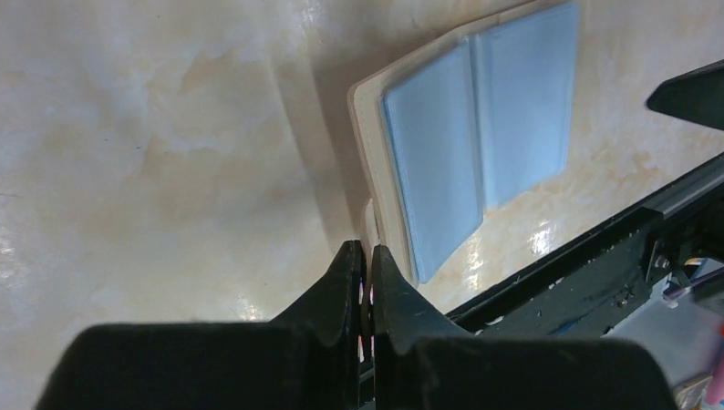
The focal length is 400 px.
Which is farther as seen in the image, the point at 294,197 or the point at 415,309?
the point at 294,197

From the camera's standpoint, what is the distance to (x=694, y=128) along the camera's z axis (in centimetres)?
32.6

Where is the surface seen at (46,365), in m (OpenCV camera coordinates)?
(-0.119, 0.061, 0.148)

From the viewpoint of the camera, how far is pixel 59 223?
0.432 ft

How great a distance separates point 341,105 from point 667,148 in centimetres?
30.0

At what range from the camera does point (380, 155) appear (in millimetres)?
150

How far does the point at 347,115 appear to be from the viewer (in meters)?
0.17

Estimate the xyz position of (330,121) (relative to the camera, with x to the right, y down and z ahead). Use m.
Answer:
(-0.013, -0.035, 0.164)

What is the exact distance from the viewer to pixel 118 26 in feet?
0.39

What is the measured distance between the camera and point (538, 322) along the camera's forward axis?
320 millimetres

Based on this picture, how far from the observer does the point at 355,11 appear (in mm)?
151

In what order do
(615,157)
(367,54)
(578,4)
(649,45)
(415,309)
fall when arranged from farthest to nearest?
(615,157)
(649,45)
(578,4)
(367,54)
(415,309)

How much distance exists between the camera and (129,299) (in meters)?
0.15

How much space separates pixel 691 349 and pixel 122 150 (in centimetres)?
77.1

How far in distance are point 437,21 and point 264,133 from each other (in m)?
0.09

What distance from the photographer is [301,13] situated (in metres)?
0.14

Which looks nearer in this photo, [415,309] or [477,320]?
[415,309]

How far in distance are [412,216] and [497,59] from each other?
0.09 m

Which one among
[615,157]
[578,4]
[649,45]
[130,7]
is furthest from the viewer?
[615,157]

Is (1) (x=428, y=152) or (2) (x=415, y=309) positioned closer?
(2) (x=415, y=309)

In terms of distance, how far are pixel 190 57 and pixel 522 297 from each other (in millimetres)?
275

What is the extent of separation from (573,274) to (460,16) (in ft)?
0.79

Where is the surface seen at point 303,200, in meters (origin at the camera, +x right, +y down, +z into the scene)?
(-0.026, -0.002, 0.173)
